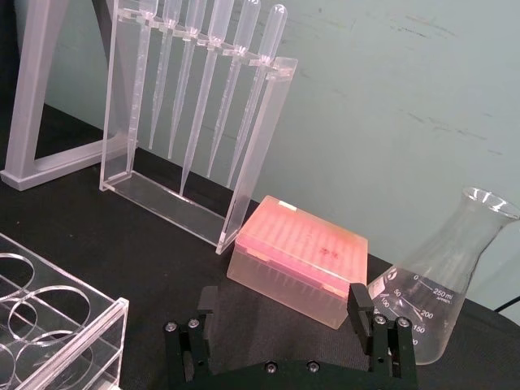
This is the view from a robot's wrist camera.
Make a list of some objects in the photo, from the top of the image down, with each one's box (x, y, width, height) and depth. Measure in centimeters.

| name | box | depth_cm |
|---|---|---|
| clear acrylic pipette stand | [100, 0, 197, 254] | 36.4 |
| clear plastic transfer pipette | [180, 0, 54, 196] | 26.4 |
| clear plastic transfer pipette | [207, 0, 54, 177] | 28.5 |
| clear plastic transfer pipette | [168, 0, 38, 158] | 29.1 |
| clear plastic transfer pipette | [149, 0, 33, 150] | 31.0 |
| clear acrylic tube rack | [100, 0, 197, 254] | 29.2 |
| clear plastic transfer pipette | [126, 0, 32, 172] | 30.8 |
| clear plastic transfer pipette | [227, 4, 60, 183] | 24.0 |
| glass Erlenmeyer flask | [369, 188, 151, 177] | 25.7 |
| pink pipette tip box | [228, 196, 140, 133] | 27.1 |

